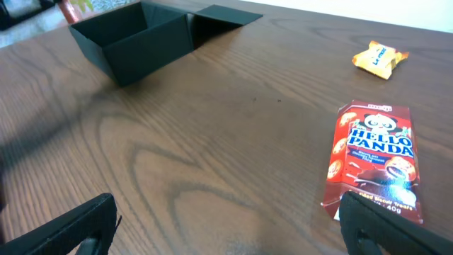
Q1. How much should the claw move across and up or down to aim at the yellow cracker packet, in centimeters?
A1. right: 24.8, up: 1.8

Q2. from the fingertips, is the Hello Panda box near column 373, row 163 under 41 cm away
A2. Yep.

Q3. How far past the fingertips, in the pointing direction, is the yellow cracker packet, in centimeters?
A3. 30.9

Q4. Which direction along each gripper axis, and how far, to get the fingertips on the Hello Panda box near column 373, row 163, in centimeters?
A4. right: 13.7, down: 4.8, forward: 10.6

